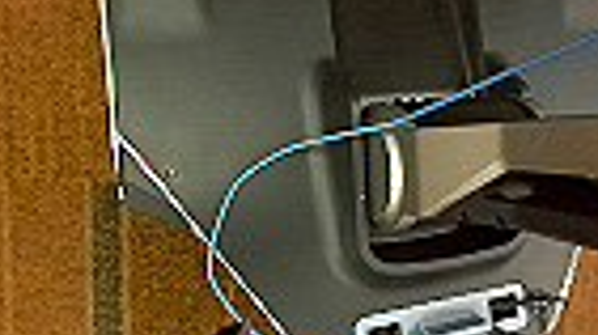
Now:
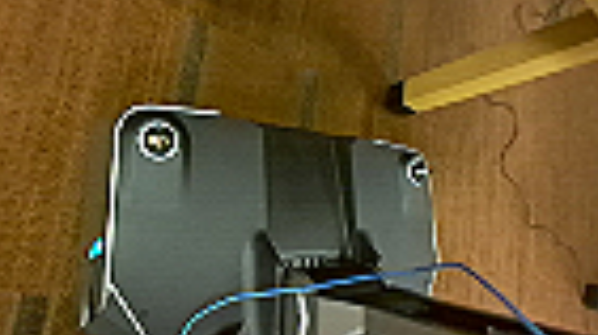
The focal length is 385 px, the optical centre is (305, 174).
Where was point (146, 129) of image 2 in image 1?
out of view
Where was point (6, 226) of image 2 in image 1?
[58, 108]
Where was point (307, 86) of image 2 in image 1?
out of view
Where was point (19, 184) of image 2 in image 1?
[59, 60]
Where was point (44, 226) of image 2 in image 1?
[97, 106]
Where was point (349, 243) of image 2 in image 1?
[472, 75]
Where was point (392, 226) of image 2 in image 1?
[544, 45]
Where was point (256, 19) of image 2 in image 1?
out of view
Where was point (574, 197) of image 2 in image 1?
out of view
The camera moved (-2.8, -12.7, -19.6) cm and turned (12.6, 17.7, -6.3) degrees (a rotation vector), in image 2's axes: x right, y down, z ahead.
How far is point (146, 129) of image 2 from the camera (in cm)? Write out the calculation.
Same point in image 1: out of view, so can't triangulate
Depth: about 53.3 cm
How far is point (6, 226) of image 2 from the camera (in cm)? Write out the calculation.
Same point in image 1: (58, 108)
Lens distortion: small
Corrected for the turn = (58, 108) rotated by (-12.6, -17.7, 6.3) degrees = (-141, 145)
Shift in x = -141 - 6 = -147 px
Pixels from centre = -141 - 305 = -446 px
Depth = (focal length * move right - pixels from centre * move ahead) / shift = (385 * (-2.8) - (-446) * (-19.6)) / (-147) = (-1078 - 8741.6) / (-147) = -9819.6 / (-147) = 66.8 cm
